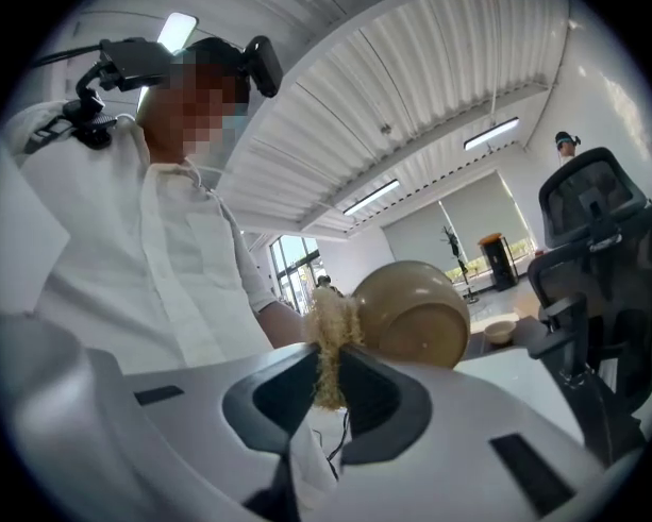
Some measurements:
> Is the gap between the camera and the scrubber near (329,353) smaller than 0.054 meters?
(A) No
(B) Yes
(A) No
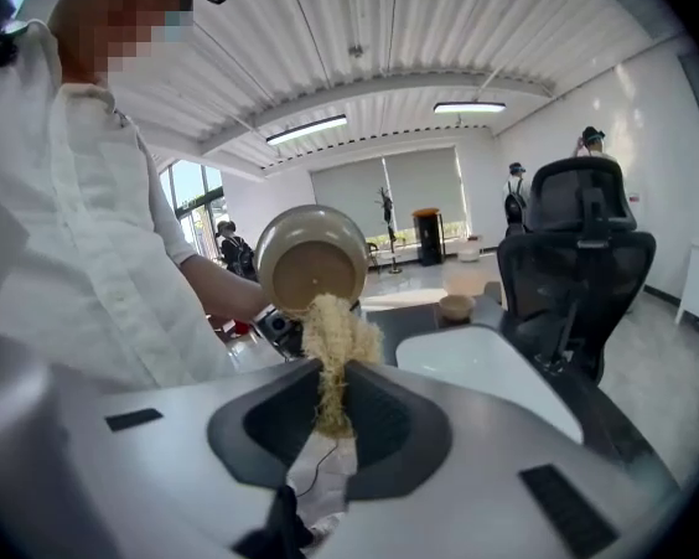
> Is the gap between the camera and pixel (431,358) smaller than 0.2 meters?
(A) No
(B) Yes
(A) No
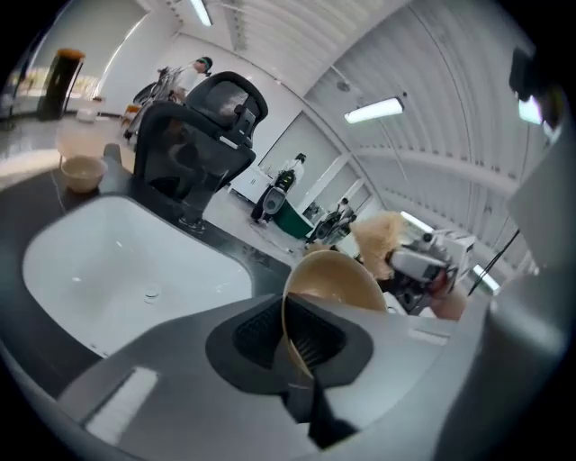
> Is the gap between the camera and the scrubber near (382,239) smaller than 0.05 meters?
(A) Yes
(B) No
(B) No
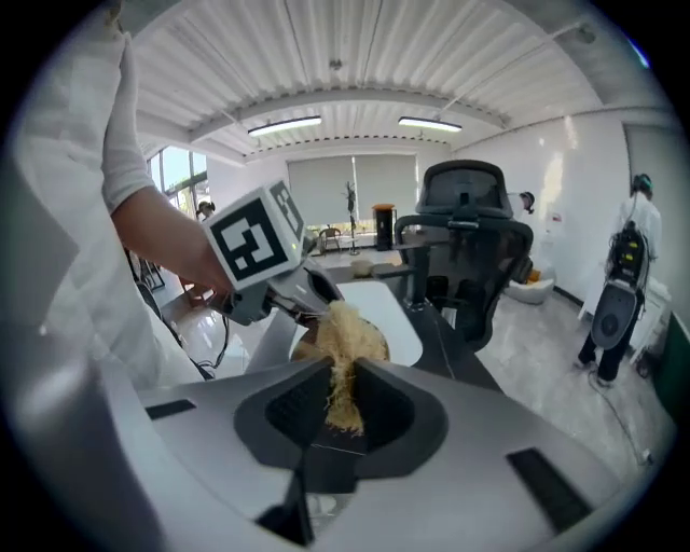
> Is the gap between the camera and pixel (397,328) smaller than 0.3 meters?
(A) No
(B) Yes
(A) No
